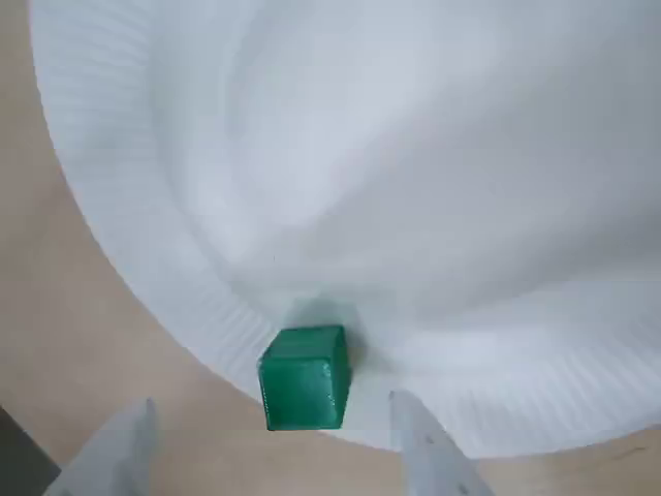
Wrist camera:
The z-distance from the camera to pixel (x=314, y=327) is 15 centimetres.
